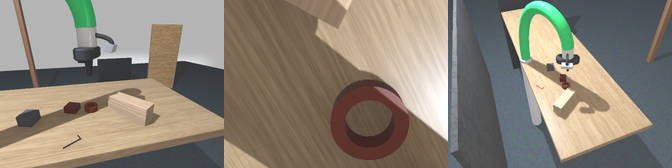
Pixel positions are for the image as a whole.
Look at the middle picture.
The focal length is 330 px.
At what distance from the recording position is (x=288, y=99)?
221 mm

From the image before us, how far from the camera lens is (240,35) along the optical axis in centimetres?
21.3

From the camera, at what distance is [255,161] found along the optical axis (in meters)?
0.233

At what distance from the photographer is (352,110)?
22.1 cm

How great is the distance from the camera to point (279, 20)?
0.687 ft

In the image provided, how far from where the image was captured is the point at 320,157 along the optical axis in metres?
0.230

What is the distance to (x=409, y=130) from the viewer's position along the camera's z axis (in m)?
0.222
